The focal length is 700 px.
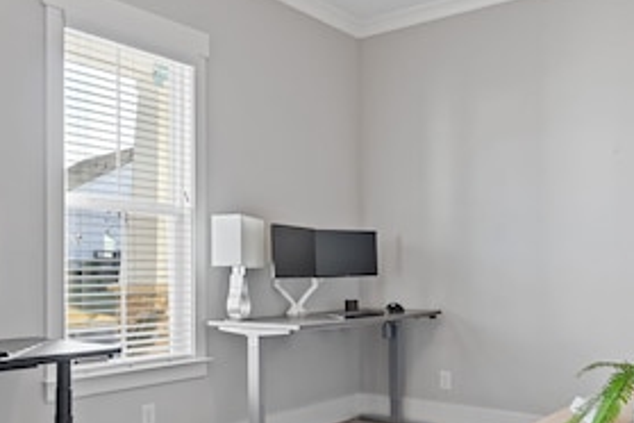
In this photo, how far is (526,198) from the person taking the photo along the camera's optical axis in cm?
429

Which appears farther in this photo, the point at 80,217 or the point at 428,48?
the point at 428,48

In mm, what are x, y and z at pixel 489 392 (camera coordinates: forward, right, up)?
(4361, 1119, -1169)

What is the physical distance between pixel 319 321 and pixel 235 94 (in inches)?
56.6

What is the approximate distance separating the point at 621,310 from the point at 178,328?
8.19ft

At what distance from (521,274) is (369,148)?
1474 millimetres

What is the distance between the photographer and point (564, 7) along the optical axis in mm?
4218

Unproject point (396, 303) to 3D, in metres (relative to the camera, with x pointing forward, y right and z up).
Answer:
(4.74, 0.55, -0.64)

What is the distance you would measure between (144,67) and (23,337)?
1505 mm

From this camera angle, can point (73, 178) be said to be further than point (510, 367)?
No

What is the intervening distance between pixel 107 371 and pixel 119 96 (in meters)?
1.36

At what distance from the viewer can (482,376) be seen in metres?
4.40

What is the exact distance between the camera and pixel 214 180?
4058 millimetres

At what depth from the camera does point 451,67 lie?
4711mm

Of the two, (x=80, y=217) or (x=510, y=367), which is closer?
(x=80, y=217)

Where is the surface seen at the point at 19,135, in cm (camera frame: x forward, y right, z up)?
(321, -128, 32)

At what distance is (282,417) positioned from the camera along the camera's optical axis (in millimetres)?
4344

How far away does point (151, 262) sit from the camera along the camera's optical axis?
378cm

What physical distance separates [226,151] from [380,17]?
1657 mm

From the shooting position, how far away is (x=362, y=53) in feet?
17.1

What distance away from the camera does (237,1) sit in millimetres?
4288
